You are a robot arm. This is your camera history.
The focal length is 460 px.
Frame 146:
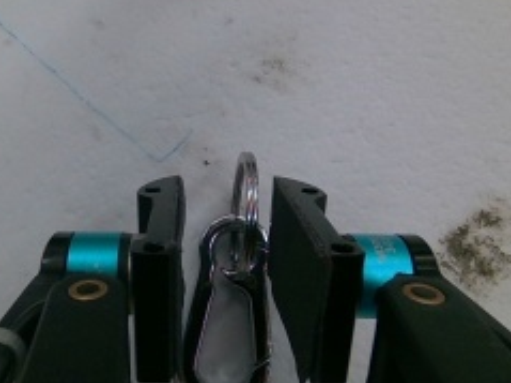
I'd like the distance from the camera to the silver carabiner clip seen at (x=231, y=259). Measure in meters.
0.103m
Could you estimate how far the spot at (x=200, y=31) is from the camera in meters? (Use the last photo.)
0.136m
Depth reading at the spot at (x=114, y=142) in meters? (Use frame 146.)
0.126m
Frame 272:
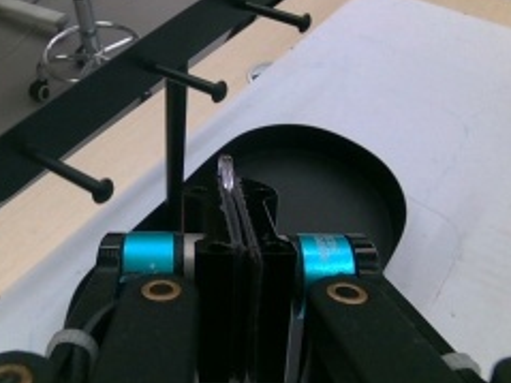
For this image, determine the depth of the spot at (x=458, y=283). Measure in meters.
0.357m
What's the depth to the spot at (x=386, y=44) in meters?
0.569m
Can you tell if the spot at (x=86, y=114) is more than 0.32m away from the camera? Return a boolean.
False
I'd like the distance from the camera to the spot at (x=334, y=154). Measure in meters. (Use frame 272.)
0.410m
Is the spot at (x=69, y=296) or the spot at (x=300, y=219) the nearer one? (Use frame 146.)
The spot at (x=69, y=296)
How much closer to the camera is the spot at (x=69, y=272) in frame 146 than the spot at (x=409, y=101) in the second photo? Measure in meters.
0.423m
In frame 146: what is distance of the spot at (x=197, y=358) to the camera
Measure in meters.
0.118m
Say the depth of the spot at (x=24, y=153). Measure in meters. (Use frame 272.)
0.156m
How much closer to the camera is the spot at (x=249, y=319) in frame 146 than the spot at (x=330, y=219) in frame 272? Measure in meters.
0.260m
